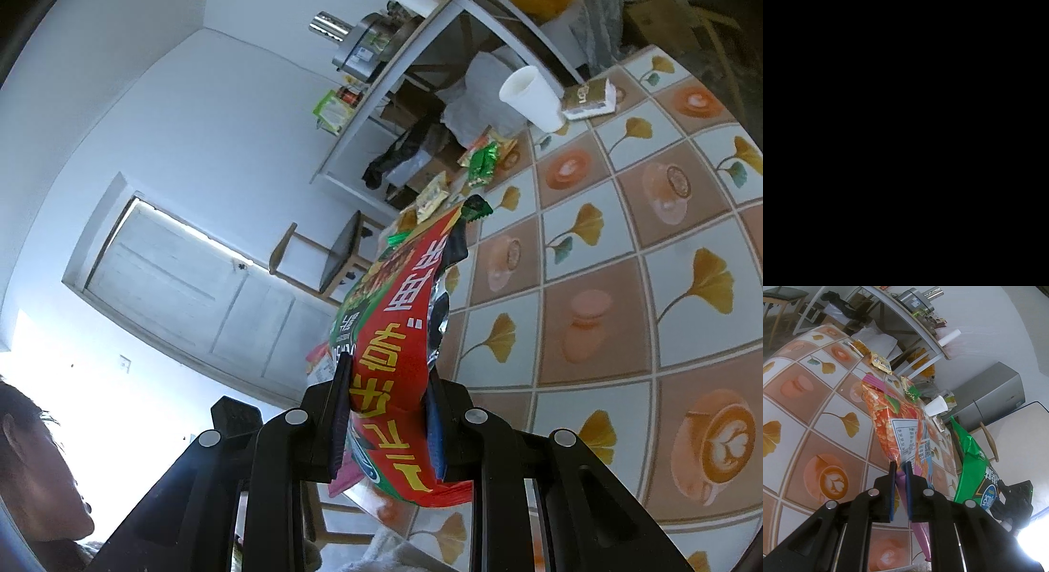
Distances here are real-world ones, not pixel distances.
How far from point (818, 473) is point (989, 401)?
202.2 centimetres

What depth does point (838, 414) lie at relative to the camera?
0.637ft

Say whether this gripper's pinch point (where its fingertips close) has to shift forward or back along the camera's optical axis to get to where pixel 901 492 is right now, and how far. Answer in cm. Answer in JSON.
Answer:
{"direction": "back", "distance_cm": 2.4}

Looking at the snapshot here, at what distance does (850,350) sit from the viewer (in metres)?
0.332

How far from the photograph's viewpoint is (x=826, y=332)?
276 millimetres

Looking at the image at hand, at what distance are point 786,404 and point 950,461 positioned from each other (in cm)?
54.2

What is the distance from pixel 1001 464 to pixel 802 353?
1.785 m

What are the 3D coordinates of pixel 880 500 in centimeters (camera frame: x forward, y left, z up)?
(7.3, 1.5, -4.4)

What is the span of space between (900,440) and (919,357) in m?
1.379

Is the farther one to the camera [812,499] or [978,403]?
[978,403]

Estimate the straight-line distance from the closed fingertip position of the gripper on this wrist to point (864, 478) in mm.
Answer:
75

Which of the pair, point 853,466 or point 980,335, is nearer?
point 853,466

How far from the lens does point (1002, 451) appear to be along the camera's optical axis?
1330 mm

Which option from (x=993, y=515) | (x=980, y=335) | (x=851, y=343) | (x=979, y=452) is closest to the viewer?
(x=979, y=452)

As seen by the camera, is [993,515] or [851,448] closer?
[851,448]

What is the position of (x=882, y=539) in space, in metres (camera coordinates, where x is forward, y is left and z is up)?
(0.137, 0.029, -0.149)

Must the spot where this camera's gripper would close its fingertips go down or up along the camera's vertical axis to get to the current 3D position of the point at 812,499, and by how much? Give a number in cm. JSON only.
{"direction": "down", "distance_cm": 3.4}

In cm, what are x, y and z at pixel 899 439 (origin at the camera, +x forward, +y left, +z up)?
(12.0, 0.6, -0.9)

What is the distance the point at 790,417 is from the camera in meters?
0.122

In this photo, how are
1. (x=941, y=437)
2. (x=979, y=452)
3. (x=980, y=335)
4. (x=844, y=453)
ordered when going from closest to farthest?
(x=844, y=453), (x=979, y=452), (x=941, y=437), (x=980, y=335)

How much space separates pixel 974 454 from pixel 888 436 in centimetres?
15.3

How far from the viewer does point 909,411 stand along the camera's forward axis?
0.145 metres

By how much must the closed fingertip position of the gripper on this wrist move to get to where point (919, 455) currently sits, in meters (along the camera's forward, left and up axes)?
(0.010, -0.022, 0.012)

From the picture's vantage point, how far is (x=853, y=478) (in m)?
0.160

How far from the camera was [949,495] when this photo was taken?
14.29 inches

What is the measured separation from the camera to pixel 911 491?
8.3 centimetres

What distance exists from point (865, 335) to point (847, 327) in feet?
0.686
